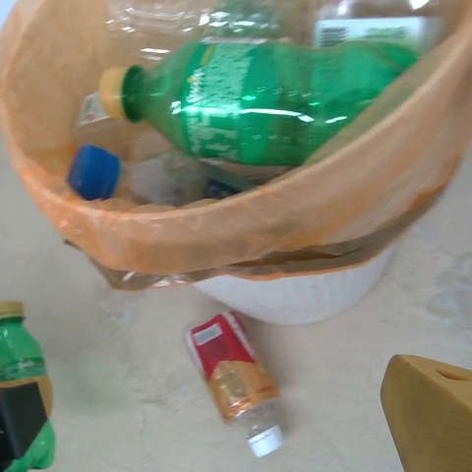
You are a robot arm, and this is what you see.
- If an outpainting tool extended the scene outward past the green bottle near (x=251, y=102), away from the yellow cap near (x=10, y=309), which border would grow, right or left?
- right
- If a robot correctly reported which side of the green bottle near (x=251, y=102) the yellow cap near (x=10, y=309) is on, what did it report, right or left?
- left
- If a depth image from this camera shows near things brighter, would the green bottle near (x=251, y=102) appear brighter than the yellow cap near (x=10, y=309)?
- yes
